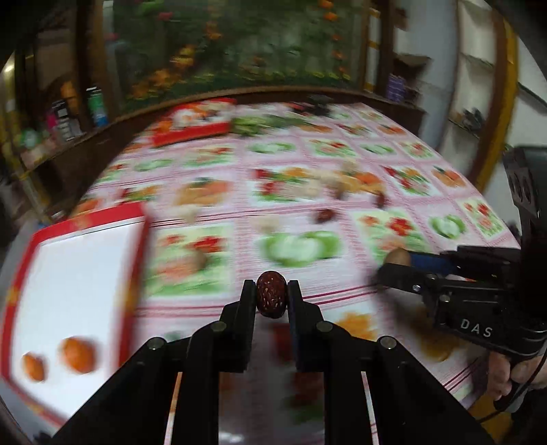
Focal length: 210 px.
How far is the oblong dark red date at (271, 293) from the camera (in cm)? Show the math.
Physical size: about 2.8 cm
Edge pixels: (271, 270), (272, 317)
Size in pixels = sqrt((272 - 271)^2 + (317 - 270)^2) = 47 px
Distance = focal length * physical size / size in pixels = 210 * 2.8 / 47 = 12.5 cm
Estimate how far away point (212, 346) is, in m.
0.065
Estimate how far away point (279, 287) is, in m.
0.117
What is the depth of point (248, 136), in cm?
43.1
